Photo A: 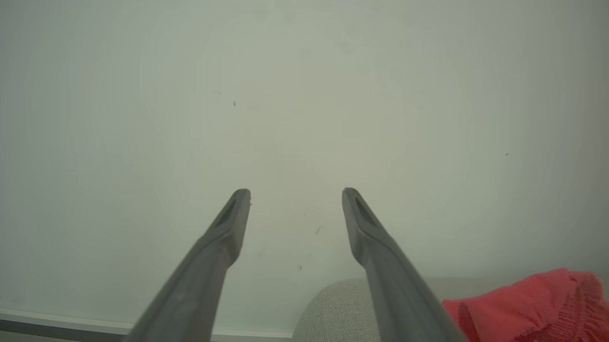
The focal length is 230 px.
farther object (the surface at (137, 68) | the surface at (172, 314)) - the surface at (137, 68)
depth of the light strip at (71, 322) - 50.4 cm
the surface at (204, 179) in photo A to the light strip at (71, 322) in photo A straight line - 48.3 cm
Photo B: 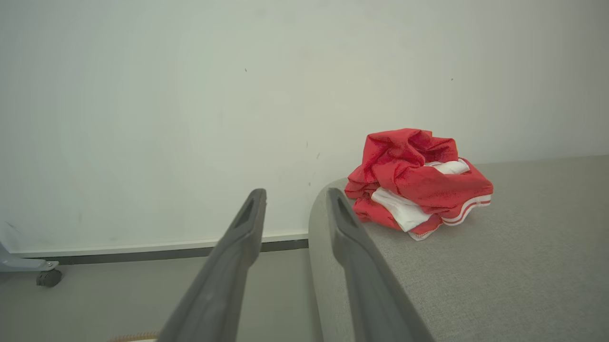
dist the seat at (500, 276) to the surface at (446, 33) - 59.7 cm
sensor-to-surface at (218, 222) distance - 76.0 cm
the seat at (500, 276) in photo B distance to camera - 26.2 cm
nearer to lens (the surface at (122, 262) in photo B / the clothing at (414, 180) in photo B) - the clothing at (414, 180) in photo B
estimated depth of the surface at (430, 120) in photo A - 44.9 cm
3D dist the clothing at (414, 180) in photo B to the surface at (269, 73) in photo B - 46.4 cm
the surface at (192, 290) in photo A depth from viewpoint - 6.6 cm
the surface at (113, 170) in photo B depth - 66.5 cm
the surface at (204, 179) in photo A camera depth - 45.5 cm
